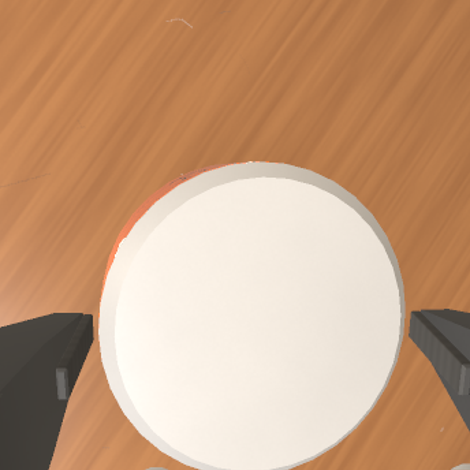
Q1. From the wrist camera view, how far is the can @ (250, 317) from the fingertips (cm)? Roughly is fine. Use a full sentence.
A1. Measured from the fingertips, the can @ (250, 317) is 1 cm away.

